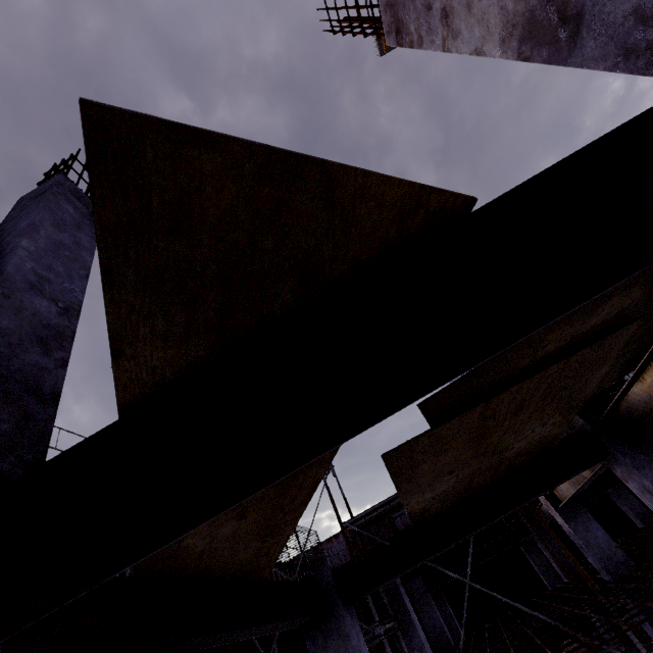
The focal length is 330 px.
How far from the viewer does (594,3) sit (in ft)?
6.93

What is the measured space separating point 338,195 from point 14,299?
2.68 metres

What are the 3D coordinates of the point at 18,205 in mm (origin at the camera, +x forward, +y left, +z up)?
(3695, 3482, 1368)

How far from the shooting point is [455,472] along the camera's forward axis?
11.9 ft

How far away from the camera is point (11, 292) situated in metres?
2.37

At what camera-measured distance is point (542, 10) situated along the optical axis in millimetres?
2414

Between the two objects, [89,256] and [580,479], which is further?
[580,479]

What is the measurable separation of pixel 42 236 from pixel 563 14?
4.56m

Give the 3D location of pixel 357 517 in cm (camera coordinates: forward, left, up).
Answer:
(801, -76, -469)

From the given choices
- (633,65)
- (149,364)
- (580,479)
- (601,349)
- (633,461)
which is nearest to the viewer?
(149,364)

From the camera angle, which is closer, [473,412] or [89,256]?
[473,412]

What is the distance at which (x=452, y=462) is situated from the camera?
3316 millimetres

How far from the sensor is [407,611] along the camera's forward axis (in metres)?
8.05

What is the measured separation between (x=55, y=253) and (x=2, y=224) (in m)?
0.98

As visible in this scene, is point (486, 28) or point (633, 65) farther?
point (486, 28)

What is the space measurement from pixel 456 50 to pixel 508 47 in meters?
0.71

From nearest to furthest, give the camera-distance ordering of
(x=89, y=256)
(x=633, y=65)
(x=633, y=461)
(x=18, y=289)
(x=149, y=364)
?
(x=149, y=364) < (x=633, y=65) < (x=18, y=289) < (x=89, y=256) < (x=633, y=461)

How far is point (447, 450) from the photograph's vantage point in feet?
9.81

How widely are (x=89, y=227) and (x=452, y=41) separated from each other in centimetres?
447

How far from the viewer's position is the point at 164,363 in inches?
45.1

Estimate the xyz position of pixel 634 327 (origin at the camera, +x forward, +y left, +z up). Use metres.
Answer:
(2.69, -2.54, 0.00)

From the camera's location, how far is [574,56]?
238 cm

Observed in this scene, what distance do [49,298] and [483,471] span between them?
16.1 feet
